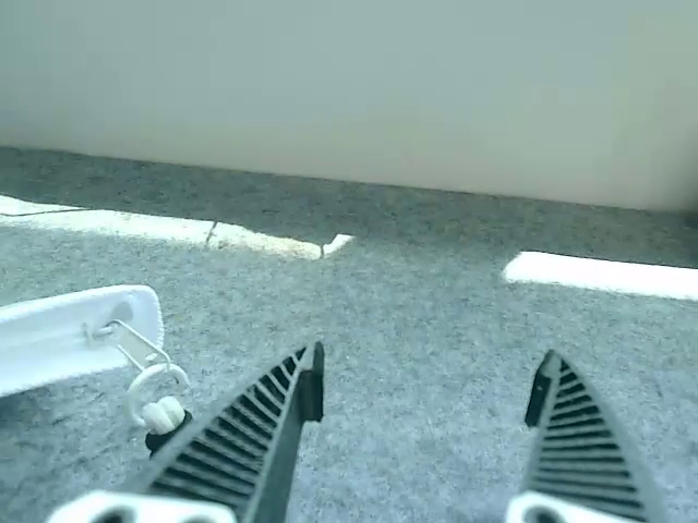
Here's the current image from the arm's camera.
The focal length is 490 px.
What's the depth of the surface at (610, 31) in this frame?
[A] 154.6 centimeters
[B] 78.9 centimeters
[C] 40.3 centimeters
=> [C] 40.3 centimeters
Please report the distance between the lens and the surface at (310, 144).
[A] 34.7 centimeters
[B] 49.3 centimeters
=> [B] 49.3 centimeters
Quick one: the surface at (85, 359) nearer the lens than the surface at (344, 27)?
[A] No
[B] Yes
=> [B] Yes
Which object lies further away from the lens, the surface at (675, 318) or the surface at (59, 68)?
[A] the surface at (675, 318)
[B] the surface at (59, 68)
=> [B] the surface at (59, 68)
What's the z-distance of the surface at (63, 252) from the camera?
[A] 78.1 centimeters
[B] 39.5 centimeters
=> [B] 39.5 centimeters
